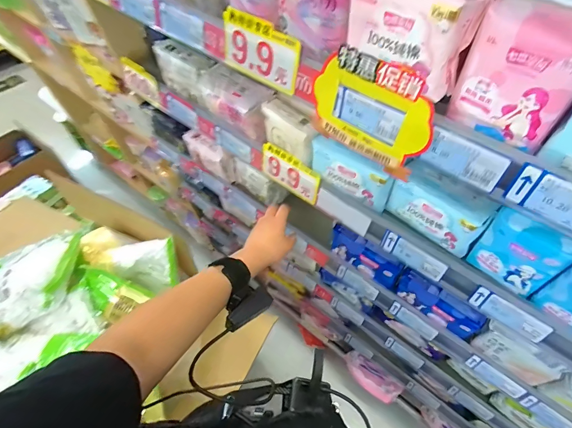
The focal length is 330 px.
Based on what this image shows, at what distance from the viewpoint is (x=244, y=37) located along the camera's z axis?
0.402m

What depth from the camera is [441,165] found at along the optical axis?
0.313 meters

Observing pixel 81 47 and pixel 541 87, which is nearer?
pixel 541 87

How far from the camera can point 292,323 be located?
1343 millimetres

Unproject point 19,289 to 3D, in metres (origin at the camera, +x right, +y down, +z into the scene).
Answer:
(-0.544, 0.155, 0.734)

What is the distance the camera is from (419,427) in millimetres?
1158

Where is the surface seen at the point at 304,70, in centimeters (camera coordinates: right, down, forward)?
(2.3, -16.6, 37.6)

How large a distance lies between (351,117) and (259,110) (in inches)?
8.30

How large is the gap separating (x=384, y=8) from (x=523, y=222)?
26.6cm

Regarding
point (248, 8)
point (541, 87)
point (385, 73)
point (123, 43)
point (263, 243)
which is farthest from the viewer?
point (123, 43)

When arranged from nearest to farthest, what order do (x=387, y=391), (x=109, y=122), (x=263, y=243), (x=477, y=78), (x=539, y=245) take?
1. (x=477, y=78)
2. (x=539, y=245)
3. (x=263, y=243)
4. (x=387, y=391)
5. (x=109, y=122)

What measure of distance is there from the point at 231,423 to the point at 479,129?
439mm

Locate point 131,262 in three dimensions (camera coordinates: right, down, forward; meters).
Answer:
(-0.352, 0.111, 0.793)

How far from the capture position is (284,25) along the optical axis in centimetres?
36.6

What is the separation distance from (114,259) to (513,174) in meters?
0.798

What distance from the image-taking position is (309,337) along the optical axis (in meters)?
1.321

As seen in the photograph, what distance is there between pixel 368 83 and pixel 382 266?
0.359 metres

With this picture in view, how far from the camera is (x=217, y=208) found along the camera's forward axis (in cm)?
104.7

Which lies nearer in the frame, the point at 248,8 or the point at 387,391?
the point at 248,8

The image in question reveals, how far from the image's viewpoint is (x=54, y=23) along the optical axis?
901mm

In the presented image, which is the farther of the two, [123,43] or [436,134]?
[123,43]

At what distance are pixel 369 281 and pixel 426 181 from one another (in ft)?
0.918

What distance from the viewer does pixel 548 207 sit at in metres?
0.266
